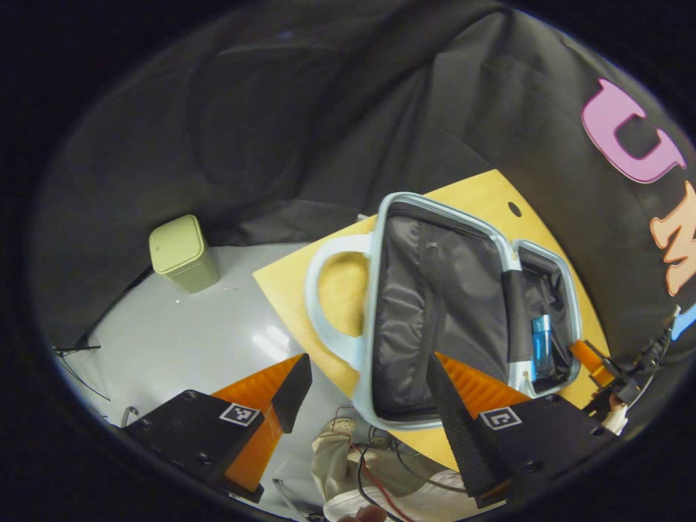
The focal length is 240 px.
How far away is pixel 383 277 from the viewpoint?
0.810 ft

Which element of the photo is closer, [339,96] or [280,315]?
[280,315]

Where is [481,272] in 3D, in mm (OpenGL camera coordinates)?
(190, -19, -293)

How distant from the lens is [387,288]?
24.9 cm

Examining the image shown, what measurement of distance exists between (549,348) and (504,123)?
0.70m

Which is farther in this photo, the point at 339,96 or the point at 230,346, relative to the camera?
the point at 230,346

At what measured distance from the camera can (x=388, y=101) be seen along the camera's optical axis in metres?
0.56

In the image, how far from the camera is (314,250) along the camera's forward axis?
29.8cm

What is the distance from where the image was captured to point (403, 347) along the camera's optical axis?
220 millimetres

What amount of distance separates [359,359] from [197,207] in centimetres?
72.9

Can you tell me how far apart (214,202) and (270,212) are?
10.46 inches

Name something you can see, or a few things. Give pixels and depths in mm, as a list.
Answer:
- pale green lidded bin (182, 254): 622 mm
- wooden table (295, 289): 269 mm
- blue skin care bottle (541, 349): 287 mm
- pale blue suitcase (382, 218): 262 mm

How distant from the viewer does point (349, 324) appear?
10.47 inches

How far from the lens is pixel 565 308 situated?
0.32 m

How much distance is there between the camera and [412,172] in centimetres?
84.2

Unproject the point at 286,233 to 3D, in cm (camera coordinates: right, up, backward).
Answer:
(-27.3, 14.0, -99.5)

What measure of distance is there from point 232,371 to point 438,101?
53.64 inches

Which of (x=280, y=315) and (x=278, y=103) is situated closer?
(x=280, y=315)
